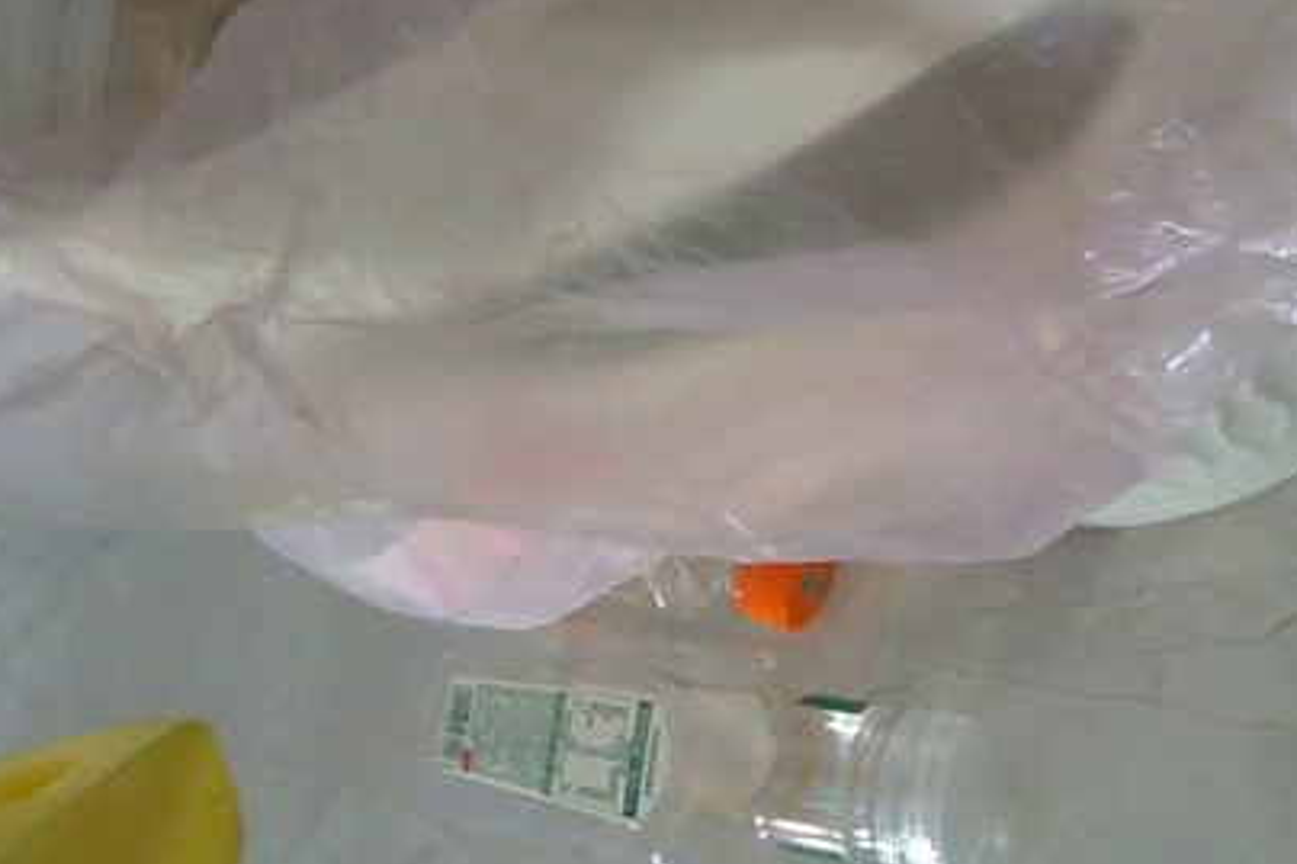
Question: the green-and-white label at [579, 749], width
Measure in inches.
Answer: approx. 1.1 inches

Question: Where along the depth axis is the green-and-white label at [579, 749], counting from the camera in inches?
Answer: approx. 13.1 inches

